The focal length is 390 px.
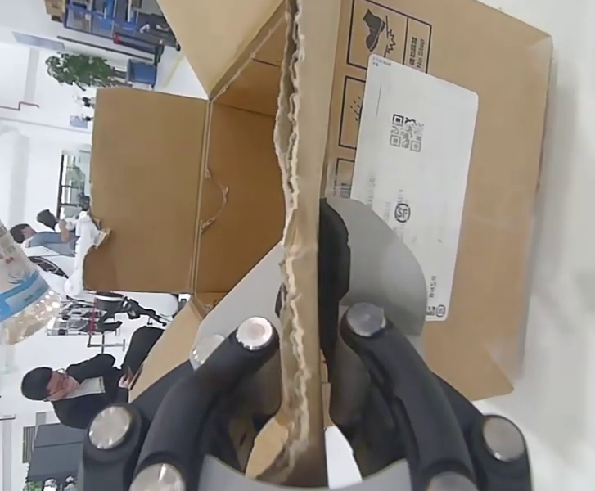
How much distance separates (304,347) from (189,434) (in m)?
0.029

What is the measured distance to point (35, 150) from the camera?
6.138 metres

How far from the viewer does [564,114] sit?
23.0cm

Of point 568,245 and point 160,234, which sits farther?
point 160,234

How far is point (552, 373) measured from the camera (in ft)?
0.770

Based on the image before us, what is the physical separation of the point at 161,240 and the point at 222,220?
0.069m

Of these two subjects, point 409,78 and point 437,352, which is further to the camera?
point 437,352

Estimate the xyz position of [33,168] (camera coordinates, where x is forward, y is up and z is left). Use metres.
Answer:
(6.138, 1.205, 4.158)

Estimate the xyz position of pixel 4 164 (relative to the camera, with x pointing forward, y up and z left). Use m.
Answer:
(6.040, 1.241, 4.551)

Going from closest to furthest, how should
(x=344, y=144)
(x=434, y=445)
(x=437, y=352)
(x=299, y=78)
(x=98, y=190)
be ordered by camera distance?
(x=434, y=445) → (x=299, y=78) → (x=344, y=144) → (x=437, y=352) → (x=98, y=190)

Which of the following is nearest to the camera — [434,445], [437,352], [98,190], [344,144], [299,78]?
[434,445]

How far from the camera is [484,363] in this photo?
23.0 cm

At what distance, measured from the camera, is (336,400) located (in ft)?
0.304

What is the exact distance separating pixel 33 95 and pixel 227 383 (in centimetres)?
749.7

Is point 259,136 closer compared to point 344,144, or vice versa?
point 344,144

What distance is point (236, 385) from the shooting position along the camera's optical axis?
3.10 inches

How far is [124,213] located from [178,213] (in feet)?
0.178

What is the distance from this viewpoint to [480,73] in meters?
0.185

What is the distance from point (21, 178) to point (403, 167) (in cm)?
742.1

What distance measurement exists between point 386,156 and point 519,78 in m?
0.102

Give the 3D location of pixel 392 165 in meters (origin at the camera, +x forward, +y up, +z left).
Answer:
(0.170, 0.035, -0.041)

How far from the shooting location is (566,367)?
0.745ft

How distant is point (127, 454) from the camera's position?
0.068 metres
